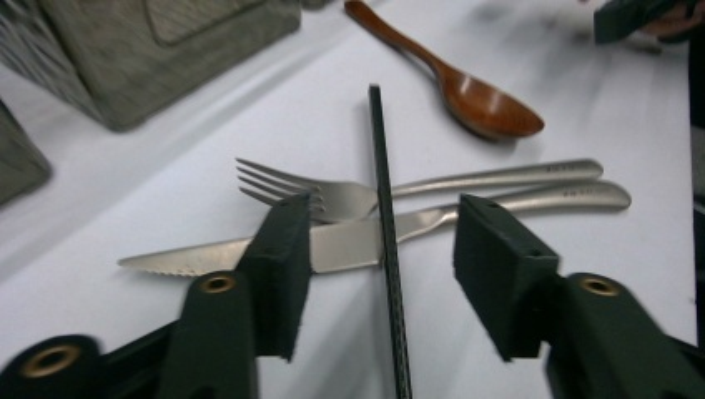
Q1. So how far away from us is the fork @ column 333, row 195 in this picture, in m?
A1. It's 0.160 m away.

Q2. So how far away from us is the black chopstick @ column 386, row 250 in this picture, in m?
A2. It's 0.145 m away.

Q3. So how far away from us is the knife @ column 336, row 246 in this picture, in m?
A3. It's 0.144 m away.

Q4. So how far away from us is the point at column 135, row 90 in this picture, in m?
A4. It's 0.170 m away.

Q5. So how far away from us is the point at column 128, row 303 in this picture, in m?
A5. It's 0.126 m away.

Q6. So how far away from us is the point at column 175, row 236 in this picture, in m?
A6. It's 0.144 m away.

